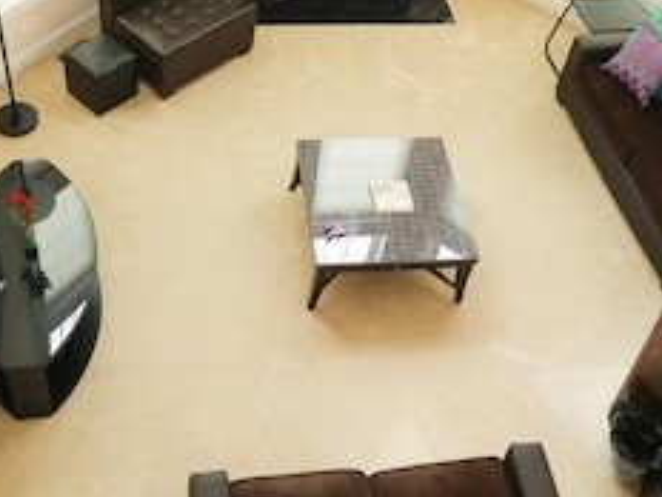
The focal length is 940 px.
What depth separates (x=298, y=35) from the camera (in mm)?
6510

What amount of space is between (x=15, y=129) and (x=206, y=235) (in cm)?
138

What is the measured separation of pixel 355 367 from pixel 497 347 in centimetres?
79

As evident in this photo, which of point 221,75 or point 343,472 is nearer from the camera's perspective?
point 343,472

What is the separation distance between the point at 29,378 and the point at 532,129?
3.57 m

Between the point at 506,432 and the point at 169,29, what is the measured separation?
311cm

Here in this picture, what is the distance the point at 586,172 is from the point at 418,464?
240cm

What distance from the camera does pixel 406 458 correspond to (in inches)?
182

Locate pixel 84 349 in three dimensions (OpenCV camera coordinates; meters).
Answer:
(-1.20, 0.47, 4.62)

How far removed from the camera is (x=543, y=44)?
6771 mm

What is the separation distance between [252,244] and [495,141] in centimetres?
181

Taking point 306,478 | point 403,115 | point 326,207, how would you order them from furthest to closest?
1. point 403,115
2. point 326,207
3. point 306,478

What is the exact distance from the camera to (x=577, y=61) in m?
5.97

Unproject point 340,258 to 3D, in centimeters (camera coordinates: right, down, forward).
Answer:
(5, 3, 489)

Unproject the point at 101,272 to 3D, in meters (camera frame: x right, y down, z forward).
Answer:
(-1.24, 0.11, 5.06)

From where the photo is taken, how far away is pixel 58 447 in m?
4.42

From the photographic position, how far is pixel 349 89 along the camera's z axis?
6.22 meters

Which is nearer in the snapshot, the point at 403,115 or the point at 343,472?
the point at 343,472

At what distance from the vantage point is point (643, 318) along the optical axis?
5.33 metres

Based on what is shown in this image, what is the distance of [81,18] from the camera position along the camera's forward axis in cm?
613

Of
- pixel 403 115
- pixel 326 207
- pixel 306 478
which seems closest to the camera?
pixel 306 478

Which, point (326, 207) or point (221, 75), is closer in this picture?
point (326, 207)

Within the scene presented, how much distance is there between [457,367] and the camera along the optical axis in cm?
500
